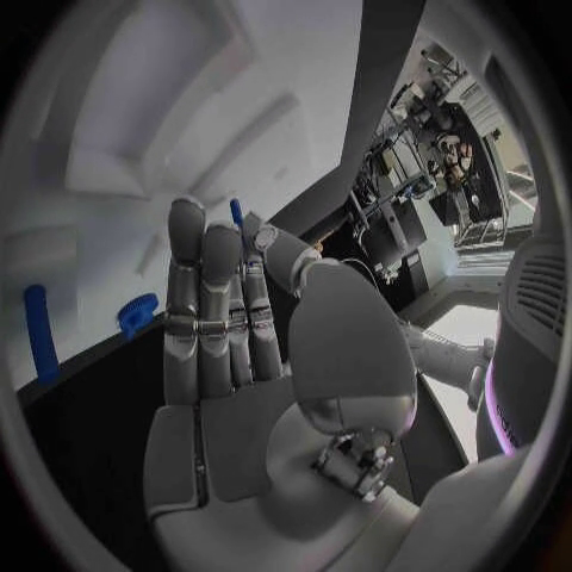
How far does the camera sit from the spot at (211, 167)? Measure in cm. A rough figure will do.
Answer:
9 centimetres
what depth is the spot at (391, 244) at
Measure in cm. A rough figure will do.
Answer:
106 centimetres
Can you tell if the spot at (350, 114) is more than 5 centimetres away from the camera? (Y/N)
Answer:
Y
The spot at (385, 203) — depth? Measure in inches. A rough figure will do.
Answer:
40 inches
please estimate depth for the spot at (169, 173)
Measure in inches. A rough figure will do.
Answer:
3 inches
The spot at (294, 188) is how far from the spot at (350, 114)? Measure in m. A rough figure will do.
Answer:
0.11 metres
